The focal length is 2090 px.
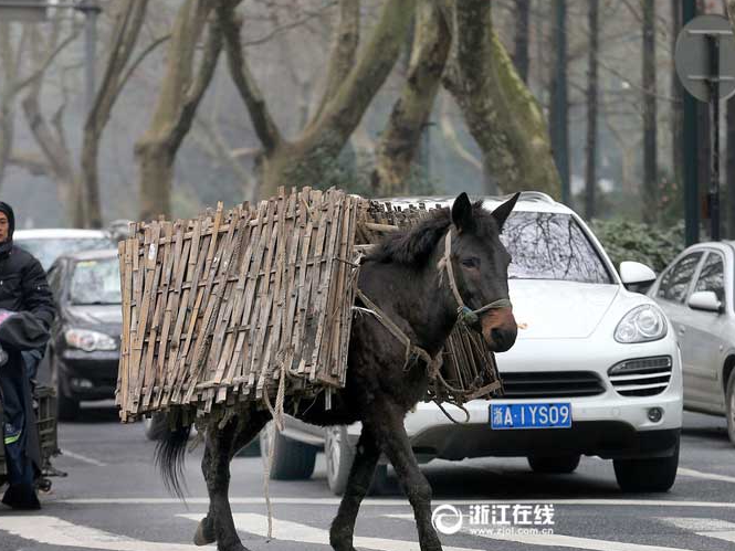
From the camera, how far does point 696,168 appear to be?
22.3m

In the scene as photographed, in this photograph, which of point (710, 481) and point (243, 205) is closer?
point (243, 205)

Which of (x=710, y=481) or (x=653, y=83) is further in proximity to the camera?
(x=653, y=83)

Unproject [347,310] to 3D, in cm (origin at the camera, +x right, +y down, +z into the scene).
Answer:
(-9, 16, 923)

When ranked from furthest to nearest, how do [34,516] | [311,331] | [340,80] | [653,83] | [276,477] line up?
[653,83], [340,80], [276,477], [34,516], [311,331]

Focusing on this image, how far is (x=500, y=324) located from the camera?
8.82 m

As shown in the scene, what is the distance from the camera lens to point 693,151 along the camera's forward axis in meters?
22.2

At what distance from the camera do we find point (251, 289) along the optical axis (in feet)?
31.0

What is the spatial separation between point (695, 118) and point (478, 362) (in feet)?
41.8

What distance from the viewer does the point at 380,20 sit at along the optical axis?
3032cm

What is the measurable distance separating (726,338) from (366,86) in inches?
605

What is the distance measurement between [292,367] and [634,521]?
292 centimetres

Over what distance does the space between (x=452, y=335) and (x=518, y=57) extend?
24967 millimetres

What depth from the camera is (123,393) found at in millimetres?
9821

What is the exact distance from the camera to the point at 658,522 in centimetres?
1119

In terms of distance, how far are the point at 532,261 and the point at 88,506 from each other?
10.6ft

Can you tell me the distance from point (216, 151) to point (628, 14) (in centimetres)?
1413

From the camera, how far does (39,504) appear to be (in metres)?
12.5

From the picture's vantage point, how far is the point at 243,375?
366 inches

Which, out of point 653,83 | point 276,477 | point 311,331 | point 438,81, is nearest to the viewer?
point 311,331

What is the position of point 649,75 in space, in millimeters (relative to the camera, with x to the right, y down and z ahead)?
(5870, -4166, 43686)

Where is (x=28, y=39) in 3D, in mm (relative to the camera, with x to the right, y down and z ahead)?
(-10517, -7331, 64788)

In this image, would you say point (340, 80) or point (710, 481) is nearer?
point (710, 481)
